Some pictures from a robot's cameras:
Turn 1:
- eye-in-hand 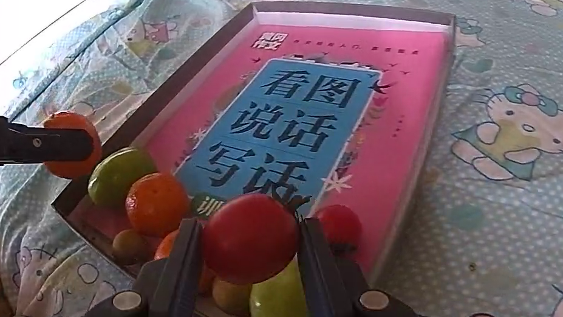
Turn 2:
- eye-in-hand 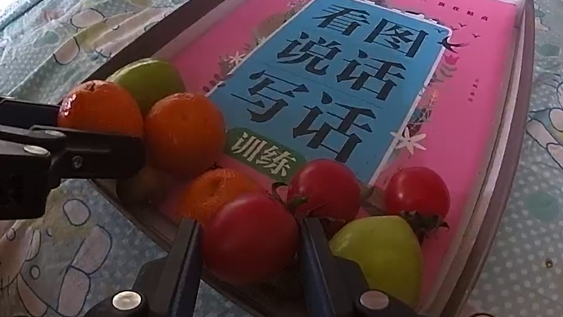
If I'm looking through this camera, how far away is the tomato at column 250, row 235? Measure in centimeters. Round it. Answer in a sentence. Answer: It's about 11 centimetres away.
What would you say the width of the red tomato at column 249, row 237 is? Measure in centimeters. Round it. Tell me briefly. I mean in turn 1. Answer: About 3 centimetres.
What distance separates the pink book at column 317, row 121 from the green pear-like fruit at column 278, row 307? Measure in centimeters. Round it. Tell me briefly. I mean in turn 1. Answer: 16 centimetres
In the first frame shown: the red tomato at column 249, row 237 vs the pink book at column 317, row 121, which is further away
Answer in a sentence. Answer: The pink book is further.
